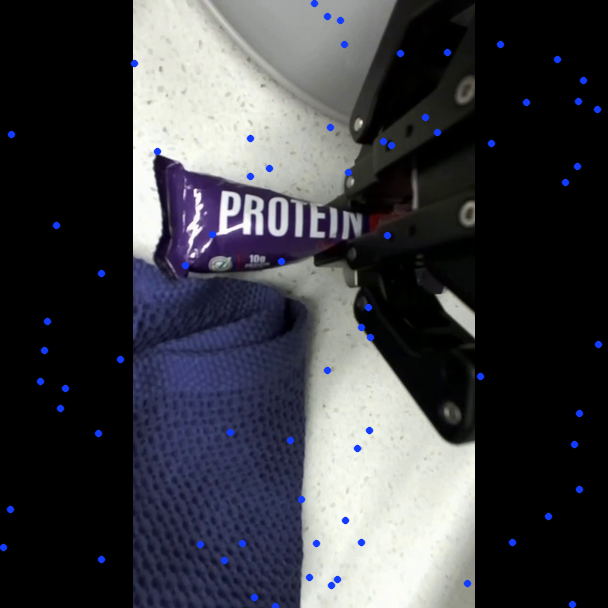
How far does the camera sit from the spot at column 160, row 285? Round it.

0.14 metres.

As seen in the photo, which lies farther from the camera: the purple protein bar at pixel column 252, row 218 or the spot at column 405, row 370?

The purple protein bar at pixel column 252, row 218.

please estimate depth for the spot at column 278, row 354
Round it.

0.15 metres.

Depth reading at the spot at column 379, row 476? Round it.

0.21 metres.

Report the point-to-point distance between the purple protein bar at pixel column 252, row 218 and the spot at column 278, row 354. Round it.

0.06 metres.

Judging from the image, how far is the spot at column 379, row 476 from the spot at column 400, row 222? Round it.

0.18 metres.

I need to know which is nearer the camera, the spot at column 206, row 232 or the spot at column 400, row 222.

The spot at column 400, row 222.

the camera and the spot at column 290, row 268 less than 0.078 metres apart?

No.

